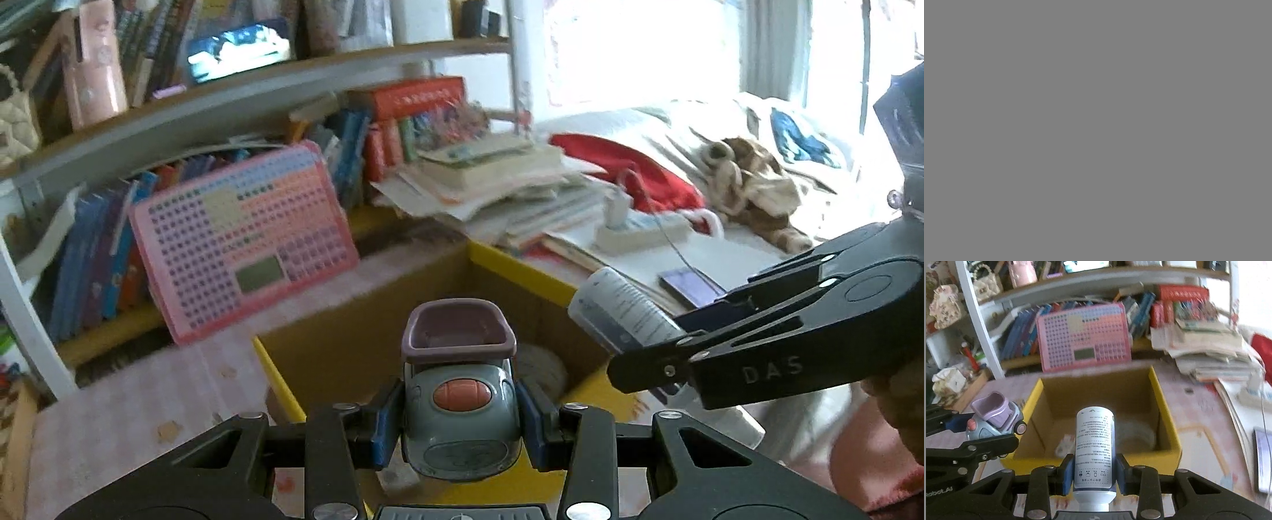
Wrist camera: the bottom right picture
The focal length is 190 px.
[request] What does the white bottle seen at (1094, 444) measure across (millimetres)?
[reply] 28
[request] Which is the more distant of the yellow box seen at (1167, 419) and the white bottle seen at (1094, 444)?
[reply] yellow box
